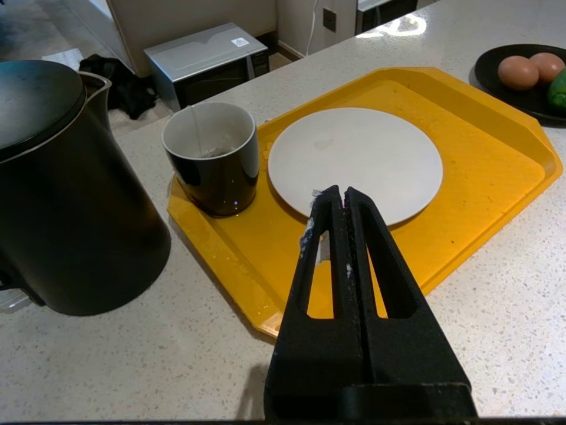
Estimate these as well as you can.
After turning the printed photo 180 degrees, which side of the black kettle is the mug on, left or right? -> left
After the wrist spins the camera half a turn around its viewing axis, where would the black kettle be relative to the mug: right or left? -> right
If a grayscale depth render shows close things white and distant things black, which would be blacker, the mug or the black kettle? -> the mug
Which wording, farther from or closer to, turns 'the black kettle is ___ the lens than the mug' into a correct statement? -> closer to
